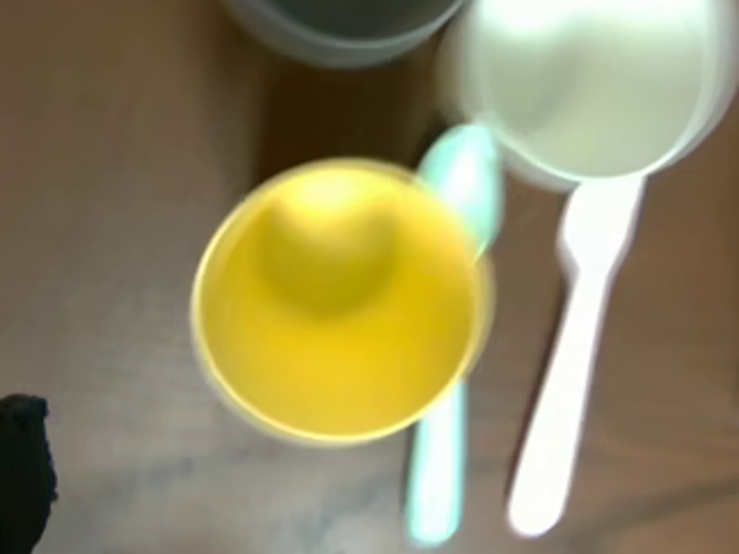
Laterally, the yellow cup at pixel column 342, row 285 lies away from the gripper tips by 2 cm to the left.
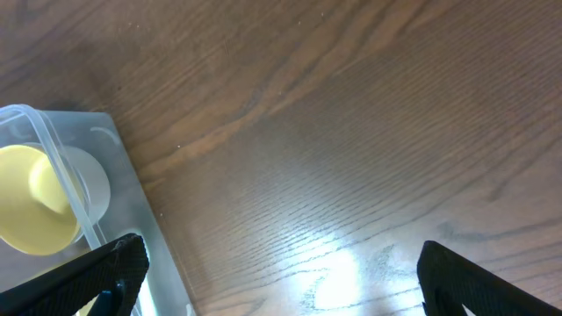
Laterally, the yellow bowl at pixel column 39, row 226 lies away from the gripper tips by 26 cm to the left.
